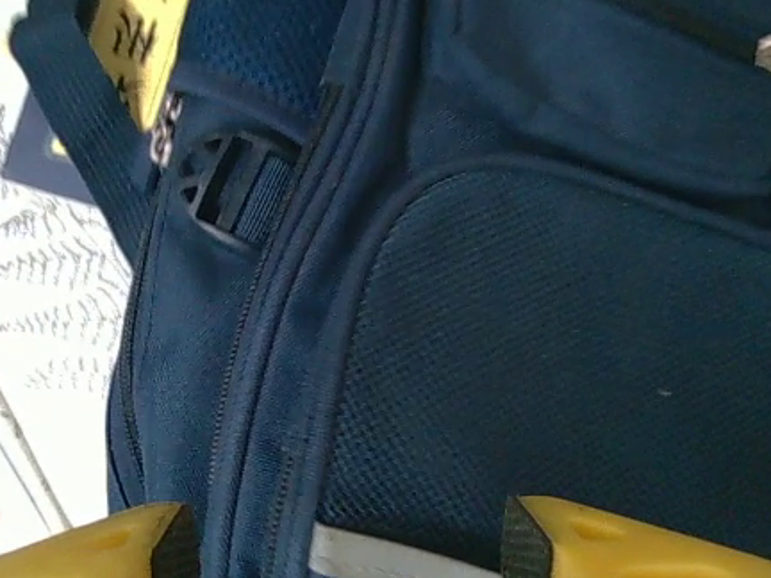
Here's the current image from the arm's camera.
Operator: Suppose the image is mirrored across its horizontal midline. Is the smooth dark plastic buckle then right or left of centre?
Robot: Left
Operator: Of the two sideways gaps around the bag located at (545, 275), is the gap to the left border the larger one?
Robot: Yes
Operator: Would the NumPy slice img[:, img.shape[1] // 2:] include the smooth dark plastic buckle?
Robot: No
